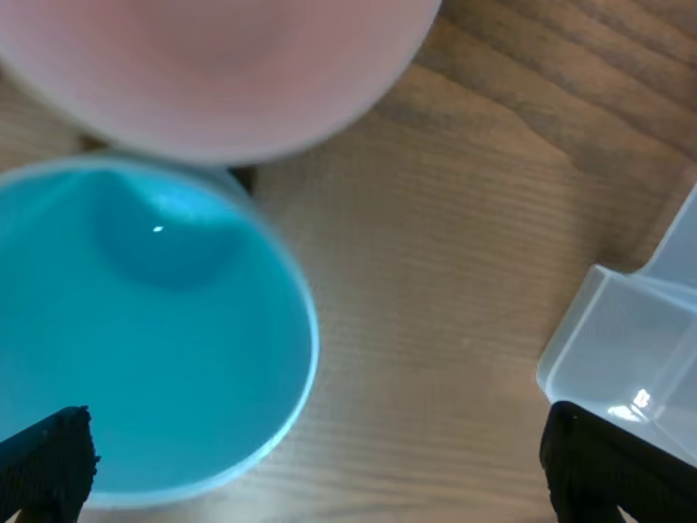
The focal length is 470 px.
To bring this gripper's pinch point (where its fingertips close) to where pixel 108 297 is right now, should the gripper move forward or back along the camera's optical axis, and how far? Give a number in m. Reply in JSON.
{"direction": "forward", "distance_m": 0.053}

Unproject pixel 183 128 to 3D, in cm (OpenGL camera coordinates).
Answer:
(-2.8, 2.2, -7.7)

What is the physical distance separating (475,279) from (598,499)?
0.13 meters

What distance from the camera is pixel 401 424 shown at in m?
0.23

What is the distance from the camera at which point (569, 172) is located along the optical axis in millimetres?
195

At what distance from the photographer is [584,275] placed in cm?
21.8

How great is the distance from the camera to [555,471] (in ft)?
0.28

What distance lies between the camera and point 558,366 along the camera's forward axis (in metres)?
0.23

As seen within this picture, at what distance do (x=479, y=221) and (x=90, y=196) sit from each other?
144mm

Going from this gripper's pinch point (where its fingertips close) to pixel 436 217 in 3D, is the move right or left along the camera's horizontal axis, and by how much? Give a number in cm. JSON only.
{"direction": "right", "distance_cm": 4.3}

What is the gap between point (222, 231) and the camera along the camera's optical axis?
166mm

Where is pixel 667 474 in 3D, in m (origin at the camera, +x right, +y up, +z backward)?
(0.042, -0.028, -0.066)

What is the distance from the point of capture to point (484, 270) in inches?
8.01

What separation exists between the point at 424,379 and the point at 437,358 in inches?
0.48

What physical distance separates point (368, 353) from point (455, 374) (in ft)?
0.15

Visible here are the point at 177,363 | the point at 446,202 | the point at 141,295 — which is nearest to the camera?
the point at 177,363

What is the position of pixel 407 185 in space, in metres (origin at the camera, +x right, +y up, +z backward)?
(0.022, 0.029, -0.180)

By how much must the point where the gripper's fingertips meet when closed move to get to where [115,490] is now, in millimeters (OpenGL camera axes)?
(-42, -16, -4)

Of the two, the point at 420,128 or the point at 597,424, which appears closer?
the point at 597,424

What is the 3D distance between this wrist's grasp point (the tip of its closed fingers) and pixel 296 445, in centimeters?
13.2

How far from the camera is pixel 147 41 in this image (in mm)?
139

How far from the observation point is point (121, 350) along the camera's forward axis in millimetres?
135

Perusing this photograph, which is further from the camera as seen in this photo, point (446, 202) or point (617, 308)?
point (617, 308)

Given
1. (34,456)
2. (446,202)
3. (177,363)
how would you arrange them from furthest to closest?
(446,202) → (177,363) → (34,456)

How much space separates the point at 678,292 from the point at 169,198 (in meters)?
0.23

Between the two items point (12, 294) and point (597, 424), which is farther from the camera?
point (12, 294)

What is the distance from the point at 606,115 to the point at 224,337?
0.543 feet
